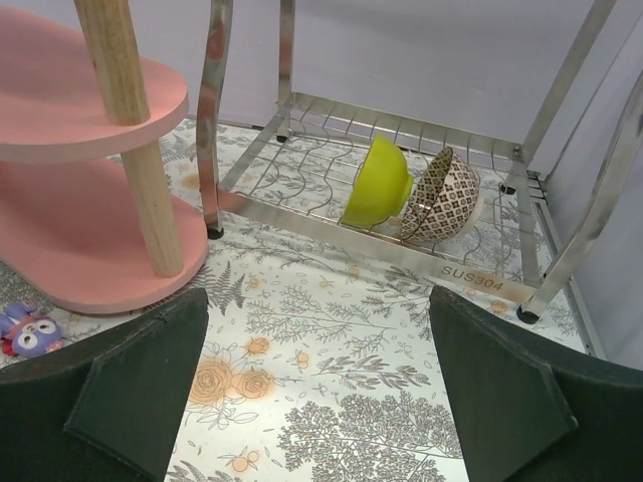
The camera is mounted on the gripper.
- Fingertips: closer than 0.22 m to the patterned bowl at (445, 205)?
- no
- How far do the fingertips need to slide left or right to match up with the purple bunny toy at (30, 335), in meters?
- 0.249 m to the left to line up with the purple bunny toy at (30, 335).
- From the fingertips, how far forward (along the gripper axis) is the purple bunny toy at (30, 335), in meters?
- Around 0.074 m to go.
